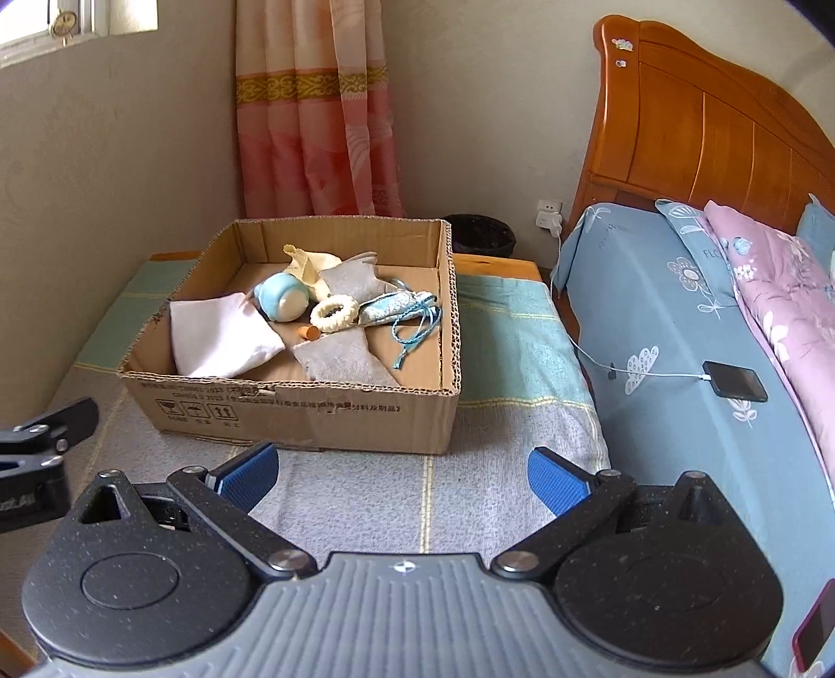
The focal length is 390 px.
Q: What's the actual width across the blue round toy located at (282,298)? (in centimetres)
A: About 4.9 cm.
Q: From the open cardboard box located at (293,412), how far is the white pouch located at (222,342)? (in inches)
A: About 5.4 in.
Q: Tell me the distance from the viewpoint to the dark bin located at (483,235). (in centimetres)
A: About 123.5 cm.
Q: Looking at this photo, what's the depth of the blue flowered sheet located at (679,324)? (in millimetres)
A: About 619 mm.
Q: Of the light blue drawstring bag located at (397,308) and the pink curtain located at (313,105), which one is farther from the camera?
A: The pink curtain.
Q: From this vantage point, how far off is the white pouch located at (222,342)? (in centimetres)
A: About 33.8 cm.
